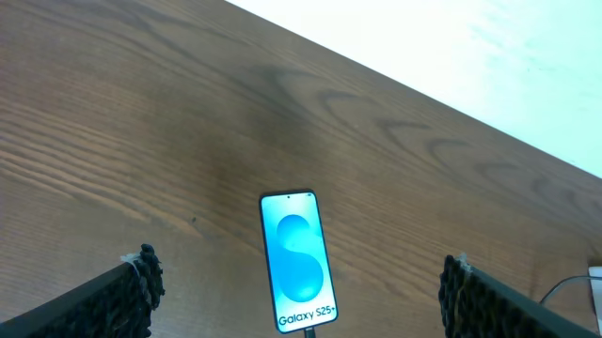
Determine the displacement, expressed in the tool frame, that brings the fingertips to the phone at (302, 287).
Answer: 0.1 centimeters to the left, 20.9 centimeters down, 18.8 centimeters forward
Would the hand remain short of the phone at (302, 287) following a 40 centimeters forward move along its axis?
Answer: No
